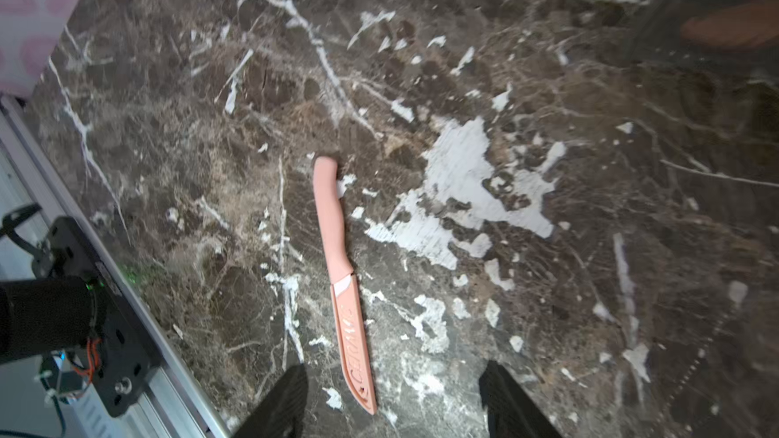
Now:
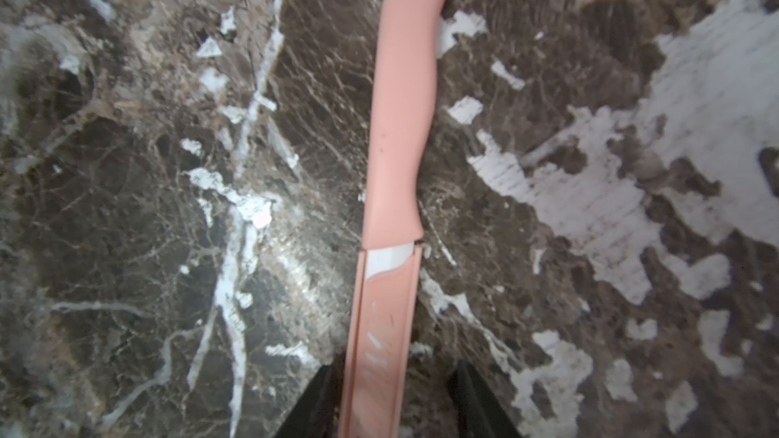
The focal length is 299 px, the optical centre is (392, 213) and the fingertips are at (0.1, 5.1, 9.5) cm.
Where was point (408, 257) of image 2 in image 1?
[350, 281]
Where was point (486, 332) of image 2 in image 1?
[394, 305]
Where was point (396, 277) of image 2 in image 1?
[347, 292]
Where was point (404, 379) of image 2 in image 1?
[364, 337]
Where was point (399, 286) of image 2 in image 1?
[349, 295]
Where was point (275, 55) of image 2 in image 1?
[285, 219]
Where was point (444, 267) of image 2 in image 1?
[368, 281]
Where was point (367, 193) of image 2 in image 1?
[327, 261]
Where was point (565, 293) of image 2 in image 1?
[421, 275]
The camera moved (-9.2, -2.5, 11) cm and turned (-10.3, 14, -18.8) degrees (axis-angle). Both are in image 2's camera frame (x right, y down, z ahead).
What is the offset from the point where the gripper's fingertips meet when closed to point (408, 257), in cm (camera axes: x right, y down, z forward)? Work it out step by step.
Match in image 1: (350, 281)
Lens distortion: small
With the camera's turn undone = (350, 281) rotated by (10.3, -14, 18.8) degrees = (262, 199)
Disparity in x = 262 − 408 = -146 px
Pixels from centre = 262 − 392 = -130 px
Depth = (focal length × move right − pixels from centre × move ahead) / disparity = (299 × (-9.2) − (-130) × 11) / (-146) = (-2750.8 − (-1430)) / (-146) = -1320.8 / (-146) = 9.0 cm
Right of the camera = (x − centre x) × depth / focal length = (408 − 392) × 9.0 / 299 = 0.5 cm
Down from the camera = (y − centre y) × depth / focal length = (257 − 213) × 9.0 / 299 = 1.3 cm
Offset = (right, down, depth) − fingertips = (0.5, 1.3, 9.0) − (0.1, 5.1, 9.5) = (0.4, -3.8, -0.5) cm
Between the fingers? no
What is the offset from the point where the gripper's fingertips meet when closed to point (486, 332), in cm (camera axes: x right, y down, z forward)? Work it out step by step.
Match in image 1: (394, 305)
Lens distortion: small
With the camera's turn undone = (394, 305) rotated by (10.3, -14, 18.8) degrees = (300, 236)
Disparity in x = 300 − 486 = -186 px
Pixels from centre = 300 − 392 = -92 px
Depth = (focal length × move right − pixels from centre × move ahead) / disparity = (299 × (-9.2) − (-92) × 11) / (-186) = (-2750.8 − (-1012)) / (-186) = -1738.8 / (-186) = 9.3 cm
Right of the camera ≈ 3.0 cm
Down from the camera ≈ 3.5 cm
Offset = (right, down, depth) − fingertips = (3.0, 3.5, 9.3) − (0.1, 5.1, 9.5) = (2.9, -1.6, -0.2) cm
Between the fingers? maybe
